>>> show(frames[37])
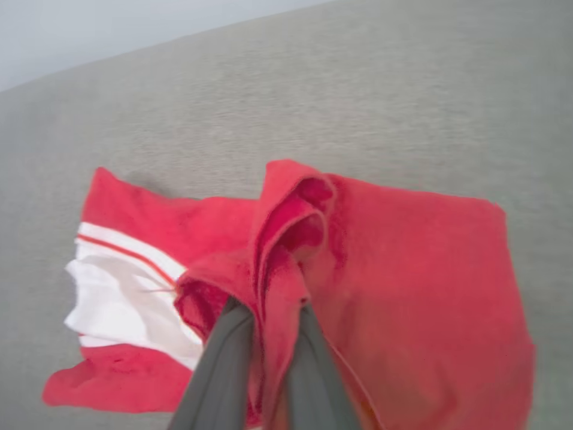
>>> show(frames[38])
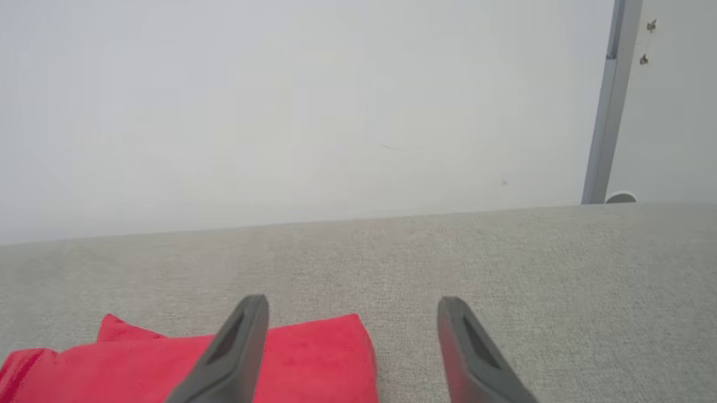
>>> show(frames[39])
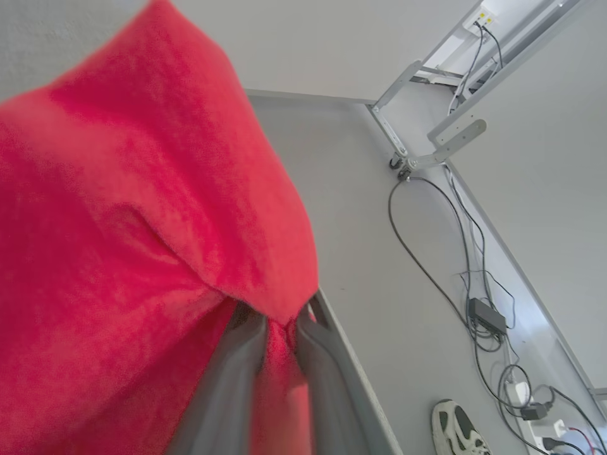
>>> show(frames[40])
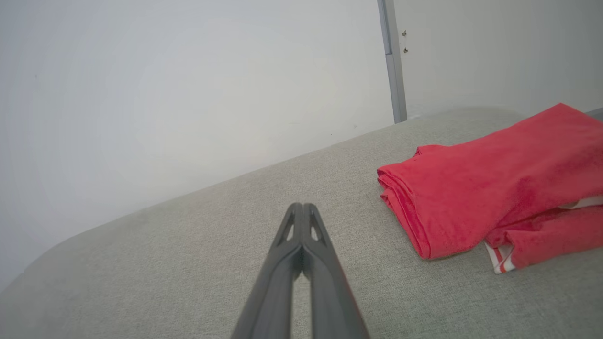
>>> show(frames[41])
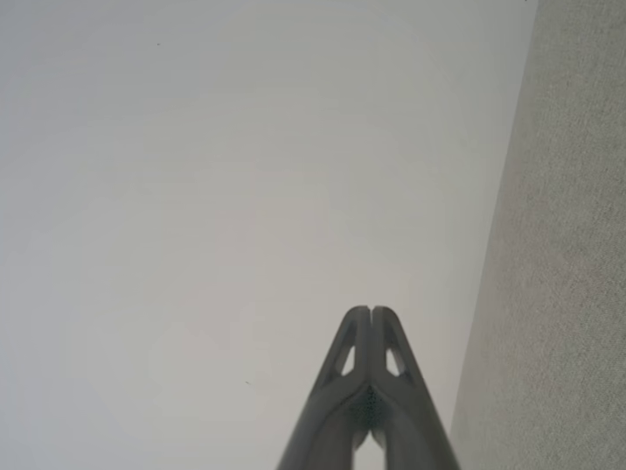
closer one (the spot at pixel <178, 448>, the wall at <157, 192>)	the wall at <157, 192>
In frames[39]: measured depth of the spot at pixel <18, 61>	18.0 centimeters
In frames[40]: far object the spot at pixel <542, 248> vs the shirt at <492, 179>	the shirt at <492, 179>
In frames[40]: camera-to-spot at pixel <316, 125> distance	61.7 centimeters
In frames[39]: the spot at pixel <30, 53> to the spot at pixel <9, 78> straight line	3.4 centimeters
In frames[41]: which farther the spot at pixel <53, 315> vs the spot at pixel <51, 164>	the spot at pixel <53, 315>
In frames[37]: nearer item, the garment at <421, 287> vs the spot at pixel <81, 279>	the garment at <421, 287>
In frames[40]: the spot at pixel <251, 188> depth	39.3 centimeters
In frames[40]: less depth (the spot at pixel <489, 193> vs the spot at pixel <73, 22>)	the spot at pixel <489, 193>
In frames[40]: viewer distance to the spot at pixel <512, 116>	35.2 centimeters
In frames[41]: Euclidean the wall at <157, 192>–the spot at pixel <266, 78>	20.2 centimeters
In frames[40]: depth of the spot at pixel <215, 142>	60.9 centimeters
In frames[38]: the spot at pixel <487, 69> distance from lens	51.8 centimeters
